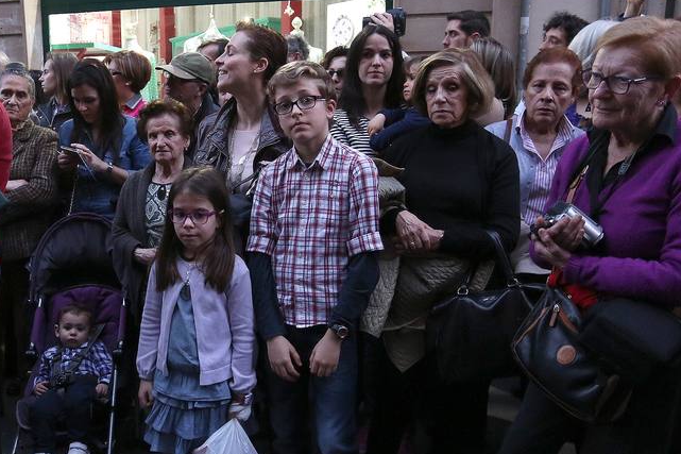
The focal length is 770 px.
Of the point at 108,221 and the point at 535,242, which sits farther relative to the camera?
the point at 108,221

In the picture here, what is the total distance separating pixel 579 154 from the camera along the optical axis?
3.25 metres

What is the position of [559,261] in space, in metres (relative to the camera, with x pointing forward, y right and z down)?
(2.97, 0.77, 0.13)

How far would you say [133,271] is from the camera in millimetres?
3782

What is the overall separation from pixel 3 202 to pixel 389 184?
177 cm

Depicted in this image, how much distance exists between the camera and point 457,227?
139 inches

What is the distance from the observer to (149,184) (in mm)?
3869

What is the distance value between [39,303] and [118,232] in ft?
2.09

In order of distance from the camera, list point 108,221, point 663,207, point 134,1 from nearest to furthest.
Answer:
point 663,207, point 108,221, point 134,1

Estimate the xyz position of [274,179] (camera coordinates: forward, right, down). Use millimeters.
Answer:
(3300, -291, -202)

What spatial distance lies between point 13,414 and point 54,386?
121 centimetres

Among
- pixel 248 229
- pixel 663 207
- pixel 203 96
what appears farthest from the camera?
pixel 203 96

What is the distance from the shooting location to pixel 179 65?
192 inches

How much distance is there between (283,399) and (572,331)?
119cm

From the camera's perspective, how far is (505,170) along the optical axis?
3.61 meters

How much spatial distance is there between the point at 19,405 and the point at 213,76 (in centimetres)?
244

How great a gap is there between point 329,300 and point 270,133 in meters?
0.96

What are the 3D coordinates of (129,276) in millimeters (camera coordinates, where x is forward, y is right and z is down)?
(3788, -1076, 253)

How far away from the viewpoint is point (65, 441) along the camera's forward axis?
13.0 ft

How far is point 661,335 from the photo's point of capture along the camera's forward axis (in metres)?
2.71

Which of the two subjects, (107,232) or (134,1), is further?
(134,1)

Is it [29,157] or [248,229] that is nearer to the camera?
[248,229]

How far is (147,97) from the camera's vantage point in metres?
8.76
